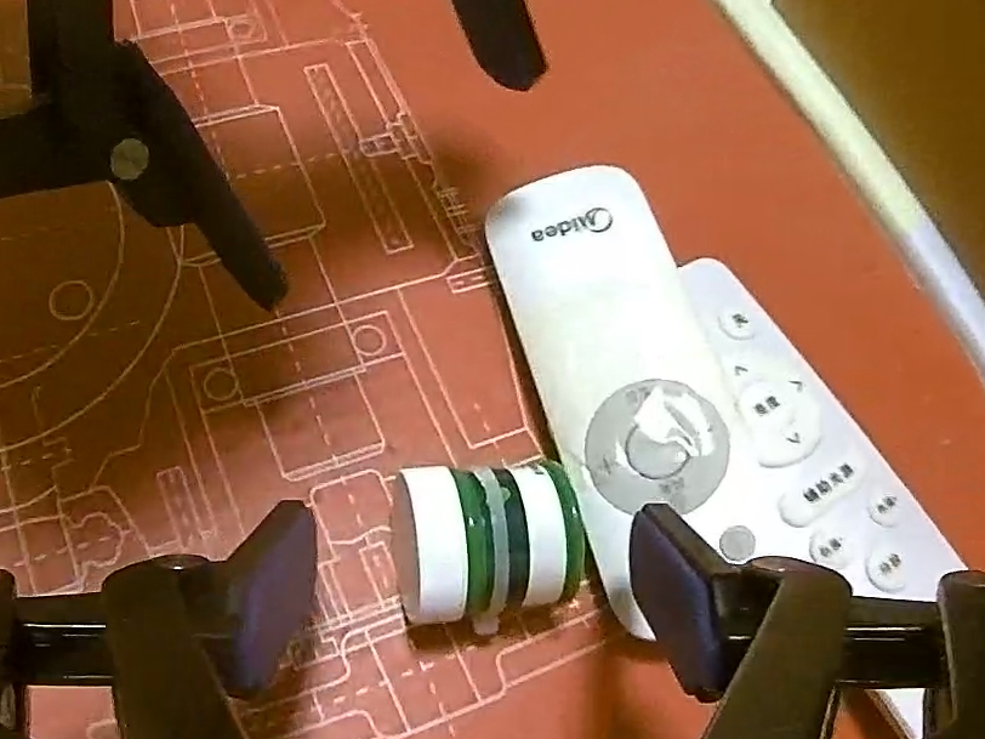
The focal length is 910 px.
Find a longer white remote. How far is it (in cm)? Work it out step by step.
Position in the image: (626, 373)
Endpoints: (549, 424), (719, 366)
Size in pixels = √((719 − 549)² + (424 − 366)²) = 180 px
Physical size ≈ 3.9 cm
Distance = focal length × physical size / size in pixels = 910 × 3.9 / 180 = 19.7 cm
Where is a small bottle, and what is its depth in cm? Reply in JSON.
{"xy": [484, 541], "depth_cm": 15.8}
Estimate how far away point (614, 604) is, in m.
0.17
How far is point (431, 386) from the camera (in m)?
0.20
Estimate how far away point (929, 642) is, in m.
0.08
